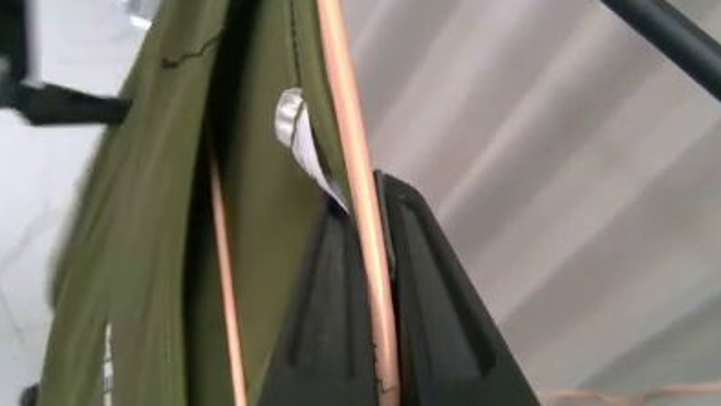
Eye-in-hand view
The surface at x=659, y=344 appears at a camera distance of 115 centimeters.
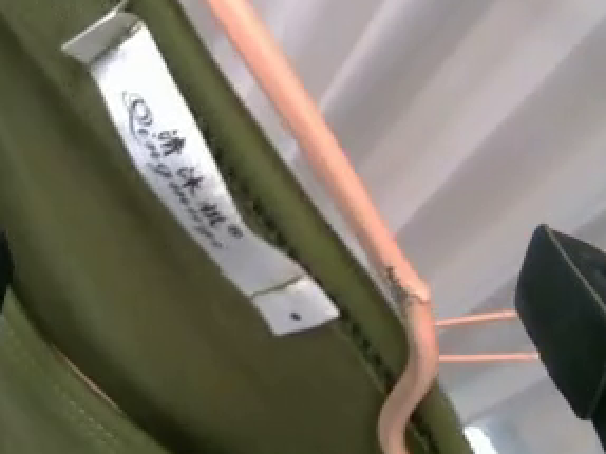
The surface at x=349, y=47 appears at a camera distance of 127 centimeters.
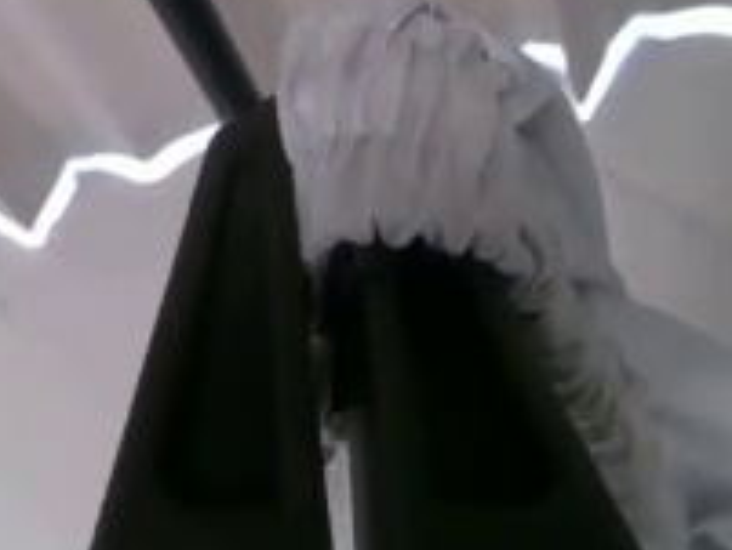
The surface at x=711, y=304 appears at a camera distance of 138 centimeters.
